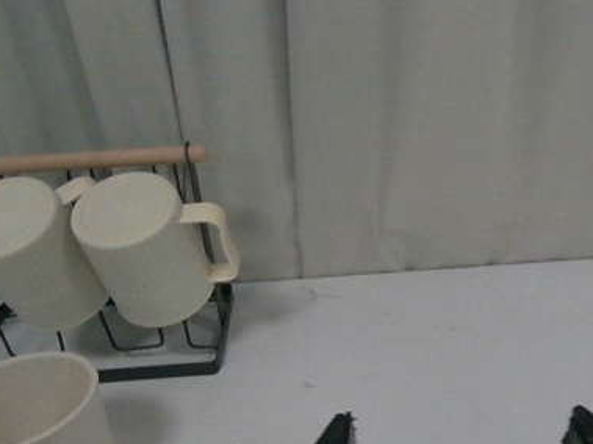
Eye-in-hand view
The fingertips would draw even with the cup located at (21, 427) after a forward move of 0.230 meters.
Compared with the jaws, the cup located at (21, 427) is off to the left.
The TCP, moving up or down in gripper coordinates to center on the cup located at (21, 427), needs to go 0.219 meters down.
